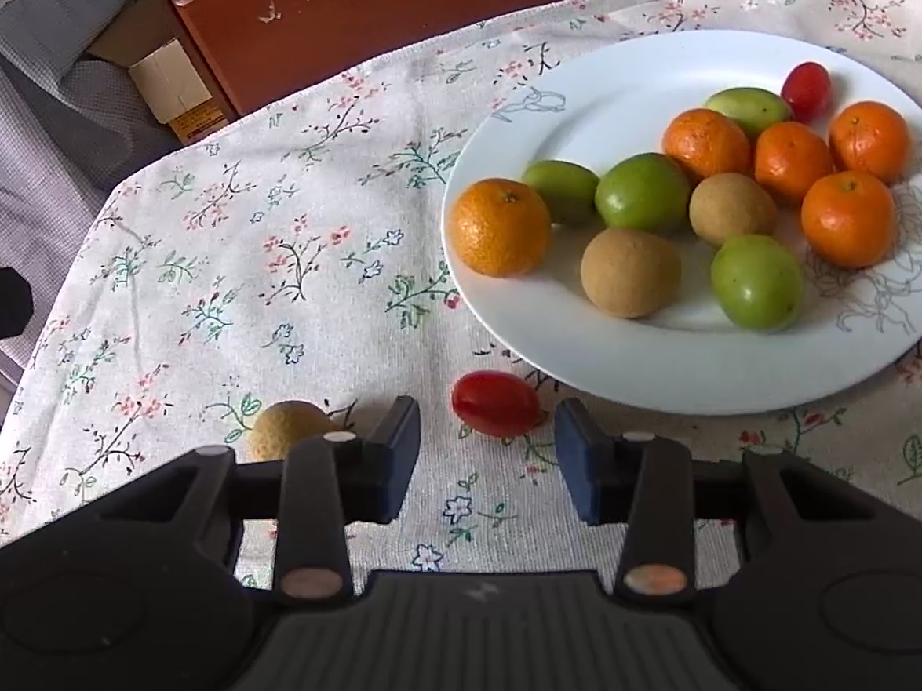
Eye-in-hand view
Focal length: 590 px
If air were blown at the flowered cloth at <265, 265> from the outside inward toward the photo's middle, which way would the flowered cloth at <265, 265> be pushed, left or right?
Answer: right
The flowered cloth at <265, 265> would linger in the frame longest under a pan in which direction, left or right?
Answer: left
